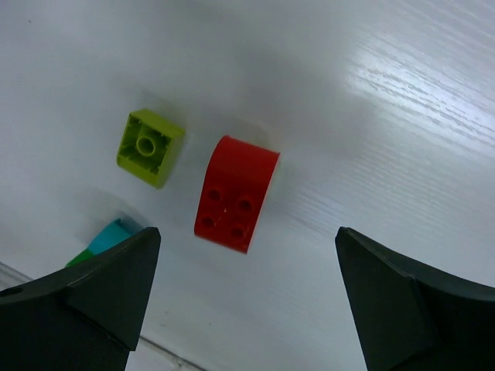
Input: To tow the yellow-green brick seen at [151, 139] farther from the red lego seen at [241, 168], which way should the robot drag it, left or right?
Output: left
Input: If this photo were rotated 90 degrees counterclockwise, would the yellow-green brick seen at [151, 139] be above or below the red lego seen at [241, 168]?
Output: below
